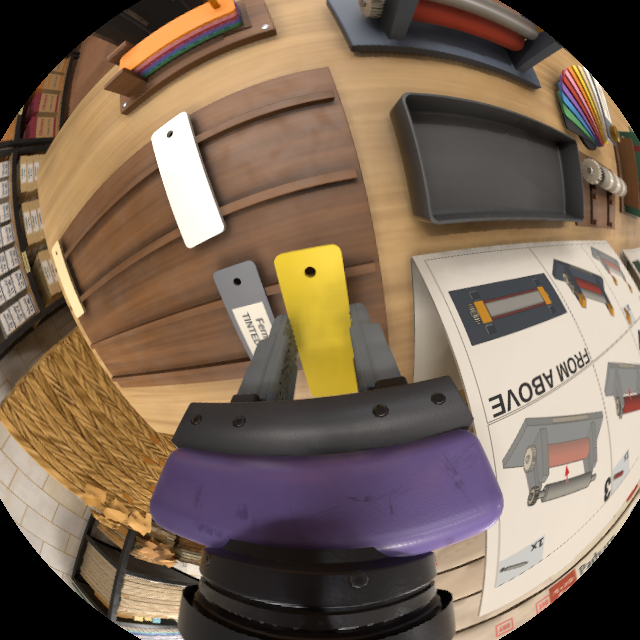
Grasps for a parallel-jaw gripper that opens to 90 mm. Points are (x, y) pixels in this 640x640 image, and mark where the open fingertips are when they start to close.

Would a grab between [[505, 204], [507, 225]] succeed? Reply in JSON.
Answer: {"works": true}

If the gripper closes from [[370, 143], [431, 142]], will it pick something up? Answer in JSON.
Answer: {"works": true}

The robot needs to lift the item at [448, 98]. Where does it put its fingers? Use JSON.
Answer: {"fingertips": [[516, 202], [518, 228]]}

